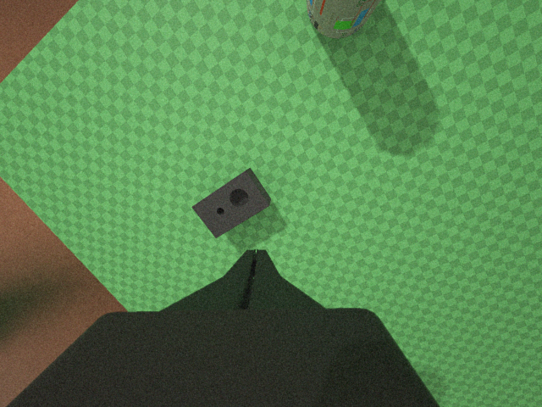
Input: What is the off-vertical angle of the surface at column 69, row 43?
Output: 90 deg.
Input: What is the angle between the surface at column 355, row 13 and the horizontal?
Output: 90 deg.
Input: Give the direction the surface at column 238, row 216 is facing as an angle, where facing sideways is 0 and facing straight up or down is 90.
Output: 90 deg.
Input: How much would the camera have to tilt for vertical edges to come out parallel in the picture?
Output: 73 deg.
